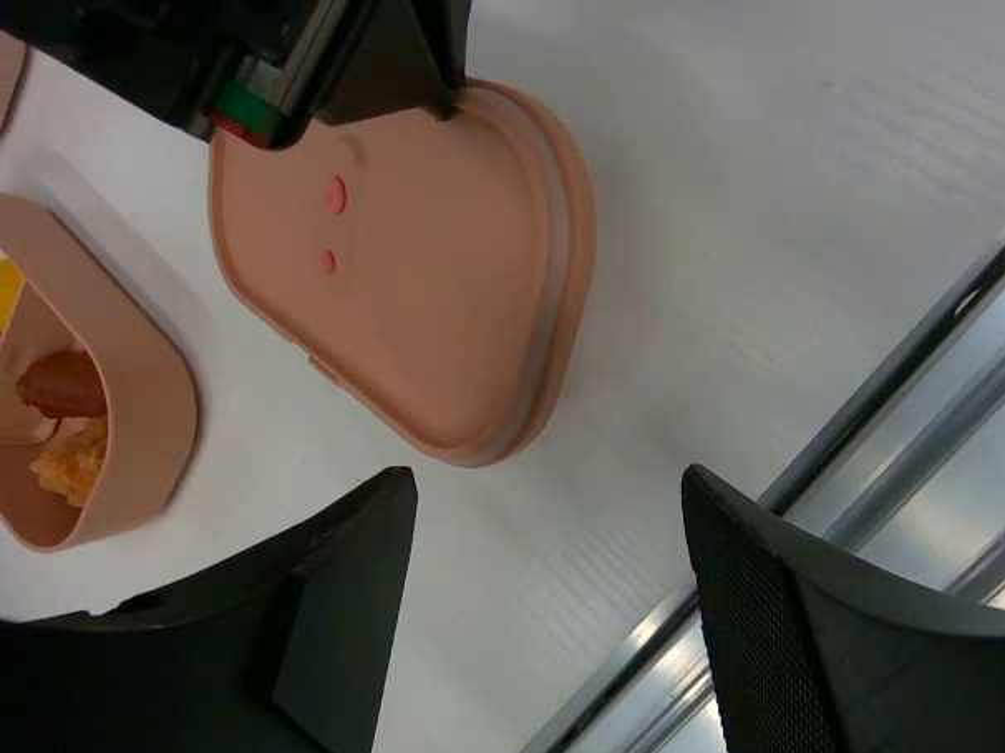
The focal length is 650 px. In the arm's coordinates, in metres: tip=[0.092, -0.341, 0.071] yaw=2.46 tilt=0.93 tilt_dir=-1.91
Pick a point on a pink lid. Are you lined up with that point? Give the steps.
Pink lid: pixel (415, 247)
Spot straight below the gripper: (623, 457)
Error right in the image ≈ -0.044 m
Error up in the image ≈ 0.061 m
Image right, in the arm's axes = (cos(yaw), sin(yaw)) = (cos(2.46), sin(2.46)) = (-0.777, 0.630)
Image up, in the arm's axes = (-sin(yaw), cos(yaw)) = (-0.630, -0.777)
Move = error right × image right + error up × image up = -0.044 × (-0.777, 0.630) + 0.061 × (-0.630, -0.777) = (-0.004, -0.075) m
Goal = tip + move = (0.092, -0.341) + (-0.004, -0.075) = (0.088, -0.416) m
Length of the move = √((-0.004)² + (-0.075)²) = 0.075 m
Lined up (within 0.02 m)? 0.075 ≥ 0.02, so no
